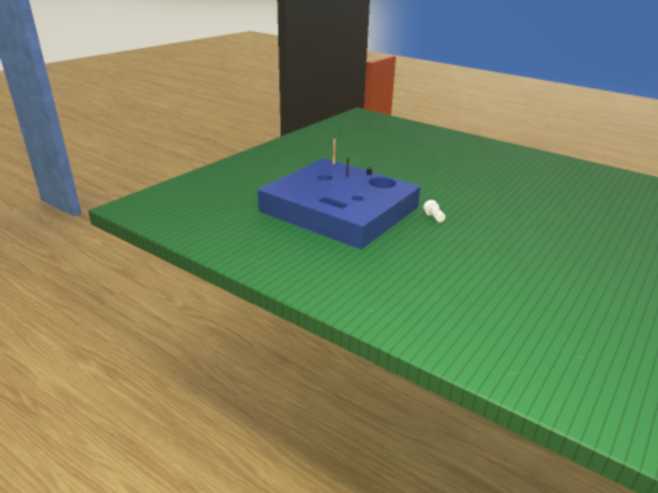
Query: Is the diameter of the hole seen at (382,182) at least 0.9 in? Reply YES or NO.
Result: YES
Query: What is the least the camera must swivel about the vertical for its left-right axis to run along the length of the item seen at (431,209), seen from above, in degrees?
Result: 74 deg
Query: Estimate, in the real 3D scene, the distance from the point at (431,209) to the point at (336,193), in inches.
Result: 6.5 in
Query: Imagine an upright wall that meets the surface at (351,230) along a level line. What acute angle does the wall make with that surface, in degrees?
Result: 0 deg
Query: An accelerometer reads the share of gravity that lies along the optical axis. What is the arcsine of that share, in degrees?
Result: 30 deg
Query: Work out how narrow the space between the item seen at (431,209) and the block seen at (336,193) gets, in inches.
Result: 0.7 in
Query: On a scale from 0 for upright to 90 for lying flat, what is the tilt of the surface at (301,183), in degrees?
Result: 90 deg
